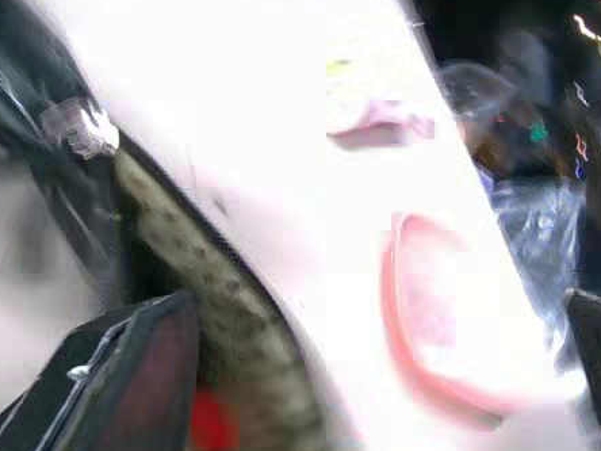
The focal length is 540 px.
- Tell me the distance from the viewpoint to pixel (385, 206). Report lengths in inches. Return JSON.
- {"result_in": 18.2}
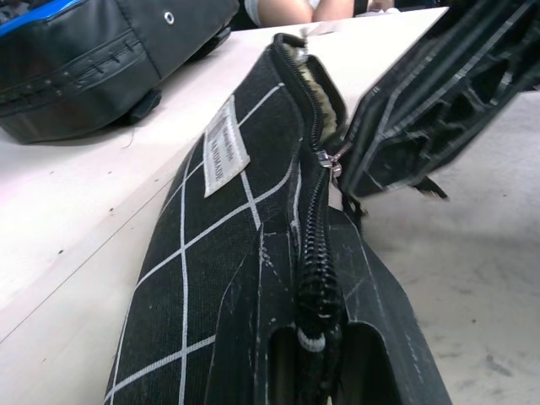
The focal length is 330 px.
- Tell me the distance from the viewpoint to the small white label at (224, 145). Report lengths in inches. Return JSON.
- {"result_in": 5.8}
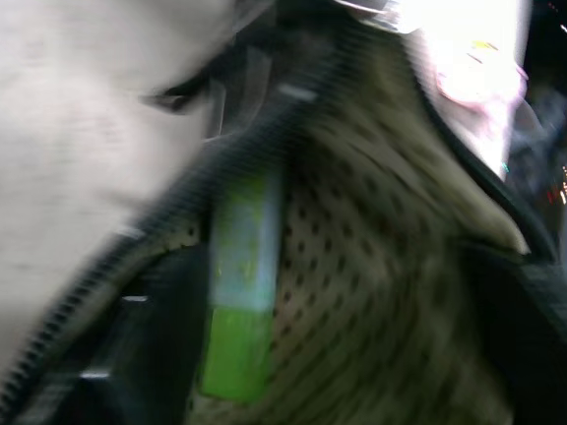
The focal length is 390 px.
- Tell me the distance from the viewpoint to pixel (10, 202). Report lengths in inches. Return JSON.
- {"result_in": 5.0}
